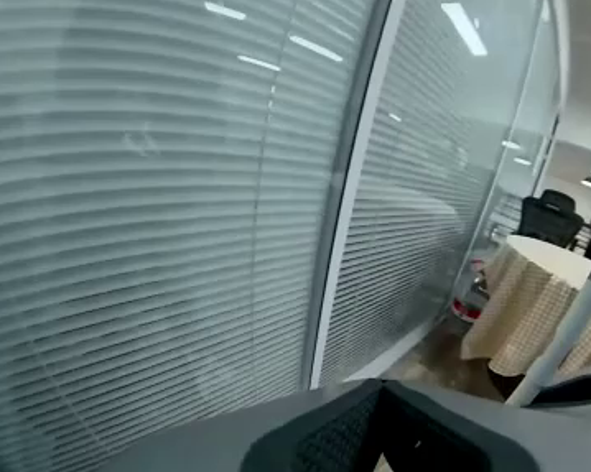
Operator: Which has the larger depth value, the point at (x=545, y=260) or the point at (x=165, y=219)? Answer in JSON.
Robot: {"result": "point at (x=545, y=260)"}
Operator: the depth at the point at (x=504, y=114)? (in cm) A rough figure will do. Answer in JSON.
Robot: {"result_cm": 84}
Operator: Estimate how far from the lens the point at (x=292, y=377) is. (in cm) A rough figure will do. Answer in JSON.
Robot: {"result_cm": 65}
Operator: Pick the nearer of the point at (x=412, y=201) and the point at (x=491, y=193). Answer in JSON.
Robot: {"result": "point at (x=412, y=201)"}
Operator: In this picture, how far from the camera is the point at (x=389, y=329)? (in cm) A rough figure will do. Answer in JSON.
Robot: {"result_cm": 95}
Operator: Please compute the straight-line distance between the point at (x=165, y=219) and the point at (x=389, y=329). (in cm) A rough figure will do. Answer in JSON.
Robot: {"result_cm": 93}
